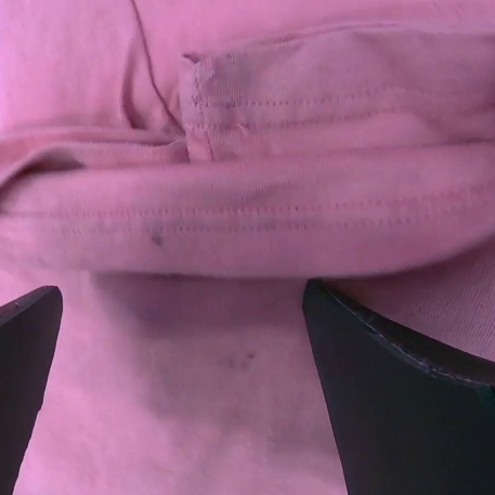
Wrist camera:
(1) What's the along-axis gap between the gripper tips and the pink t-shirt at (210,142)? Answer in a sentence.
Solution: Projected onto the approach axis, the distance from the fingertips to the pink t-shirt at (210,142) comes to 0.029 m.
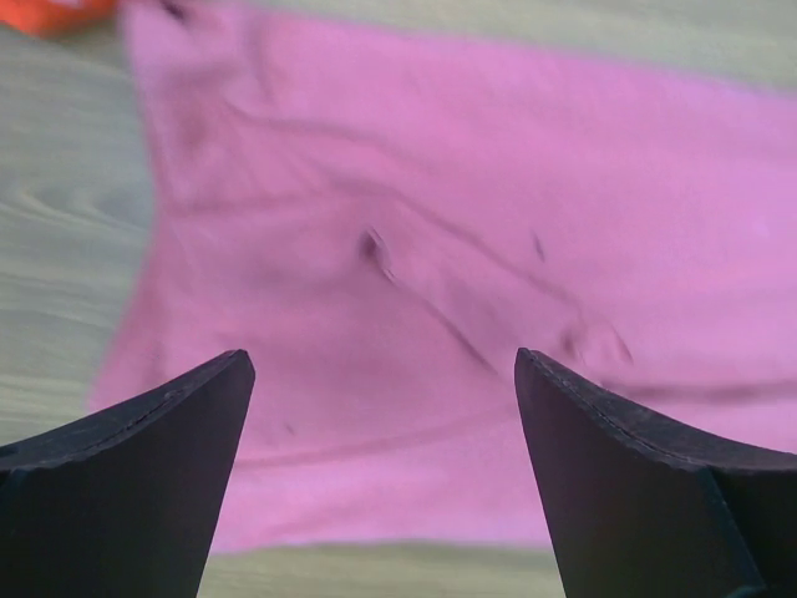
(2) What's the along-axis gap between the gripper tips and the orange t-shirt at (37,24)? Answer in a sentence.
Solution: Projected onto the approach axis, the distance from the fingertips to the orange t-shirt at (37,24) comes to 0.128 m.
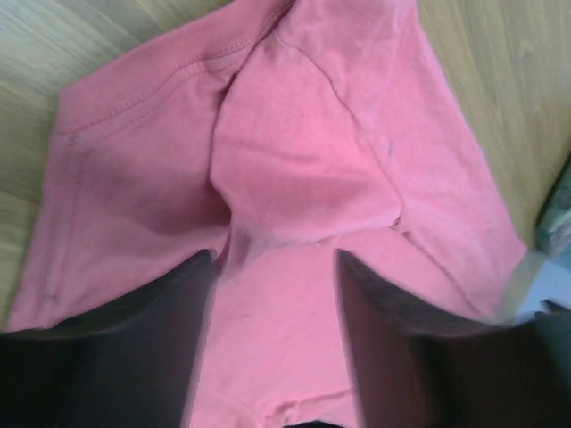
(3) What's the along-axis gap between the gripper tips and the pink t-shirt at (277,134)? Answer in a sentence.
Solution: Projected onto the approach axis, the distance from the fingertips to the pink t-shirt at (277,134) comes to 0.092 m.
